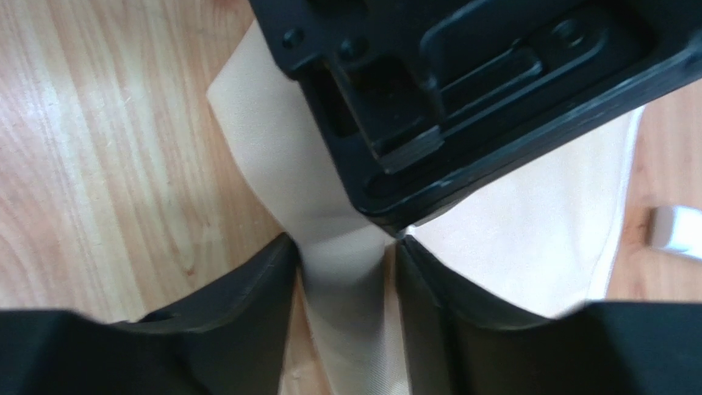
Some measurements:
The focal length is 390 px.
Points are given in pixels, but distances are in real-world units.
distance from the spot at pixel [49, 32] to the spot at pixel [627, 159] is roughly 0.312 metres
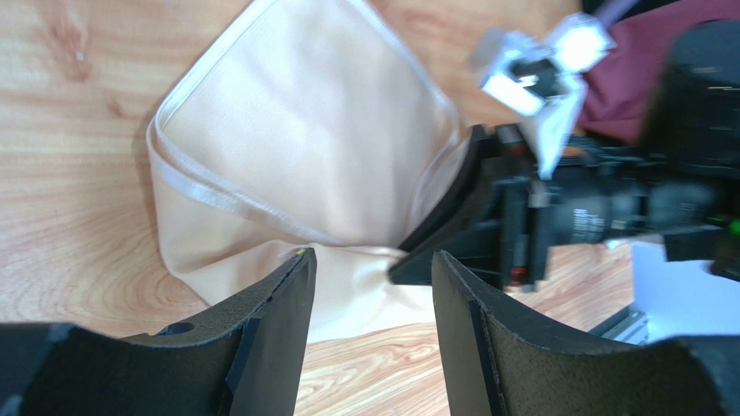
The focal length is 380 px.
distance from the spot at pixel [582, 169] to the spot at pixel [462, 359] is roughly 0.170 metres
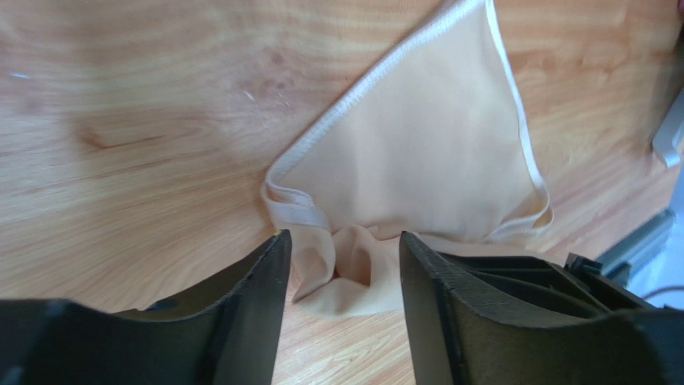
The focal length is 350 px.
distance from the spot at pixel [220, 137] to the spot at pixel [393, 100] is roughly 0.097 metres
